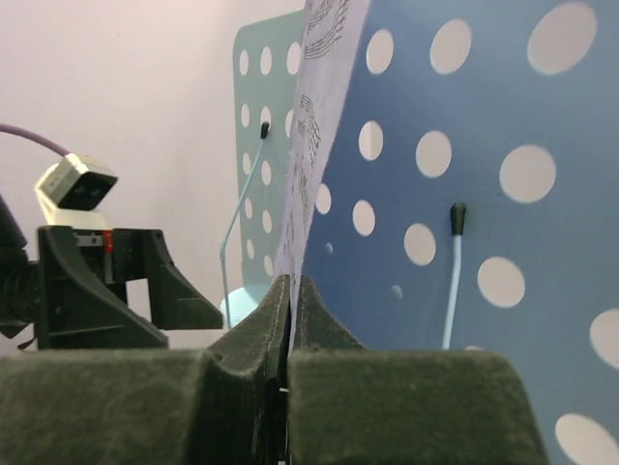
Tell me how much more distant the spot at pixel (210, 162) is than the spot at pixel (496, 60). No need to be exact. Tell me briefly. That's about 0.62 m.
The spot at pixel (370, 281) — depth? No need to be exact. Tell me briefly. Estimated at 0.22 m.
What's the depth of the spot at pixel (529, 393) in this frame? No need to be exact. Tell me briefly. The camera is 0.15 m from the spot at pixel (529, 393).
